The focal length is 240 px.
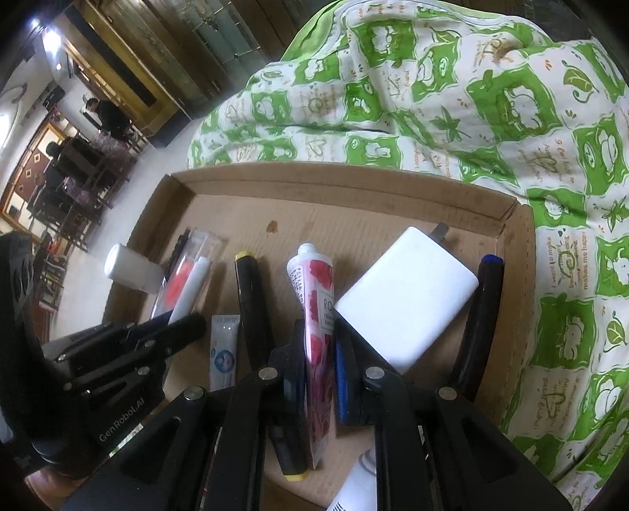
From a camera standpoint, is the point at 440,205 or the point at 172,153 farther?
the point at 172,153

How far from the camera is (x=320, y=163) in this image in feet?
0.434

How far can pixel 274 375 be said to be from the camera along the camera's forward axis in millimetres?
75

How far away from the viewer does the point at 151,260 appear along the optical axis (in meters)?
0.208

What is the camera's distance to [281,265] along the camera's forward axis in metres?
0.154

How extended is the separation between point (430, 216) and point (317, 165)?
0.073 m

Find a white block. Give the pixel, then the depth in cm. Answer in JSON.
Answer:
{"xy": [404, 298], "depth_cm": 9.7}

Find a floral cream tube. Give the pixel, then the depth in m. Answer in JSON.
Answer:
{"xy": [317, 298], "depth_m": 0.100}

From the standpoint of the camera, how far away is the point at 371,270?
4.20 inches

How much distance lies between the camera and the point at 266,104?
0.186 meters

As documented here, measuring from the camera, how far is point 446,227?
118mm

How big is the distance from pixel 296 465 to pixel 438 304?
10.7cm

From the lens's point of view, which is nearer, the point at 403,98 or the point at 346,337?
the point at 346,337

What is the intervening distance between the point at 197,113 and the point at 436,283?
247.3cm

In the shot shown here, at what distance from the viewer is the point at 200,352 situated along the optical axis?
0.496 feet

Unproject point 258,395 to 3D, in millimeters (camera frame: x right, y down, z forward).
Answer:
(-18, 39, 65)

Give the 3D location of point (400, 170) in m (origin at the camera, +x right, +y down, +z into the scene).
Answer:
(0.043, -0.050, 0.112)

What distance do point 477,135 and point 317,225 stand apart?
116mm

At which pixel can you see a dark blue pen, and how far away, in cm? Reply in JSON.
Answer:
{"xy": [479, 315], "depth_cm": 9.5}
